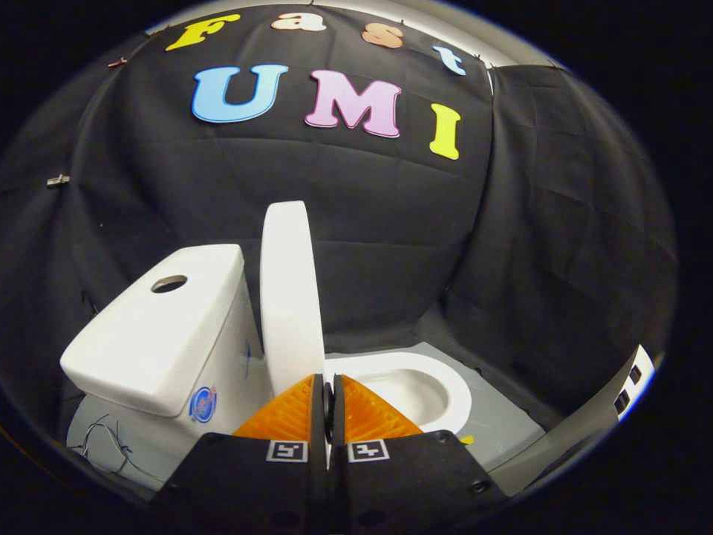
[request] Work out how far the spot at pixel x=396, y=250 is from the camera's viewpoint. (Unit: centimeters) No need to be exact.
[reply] 96 centimeters.
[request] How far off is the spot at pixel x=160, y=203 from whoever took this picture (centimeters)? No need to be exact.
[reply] 55 centimeters.
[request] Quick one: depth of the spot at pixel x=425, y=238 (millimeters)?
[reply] 1000 millimeters.
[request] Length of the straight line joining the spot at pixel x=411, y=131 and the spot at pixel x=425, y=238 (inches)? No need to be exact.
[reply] 20 inches.
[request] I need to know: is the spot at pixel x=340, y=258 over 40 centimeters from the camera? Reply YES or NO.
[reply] YES.
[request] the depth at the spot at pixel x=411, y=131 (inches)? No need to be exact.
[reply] 31 inches.
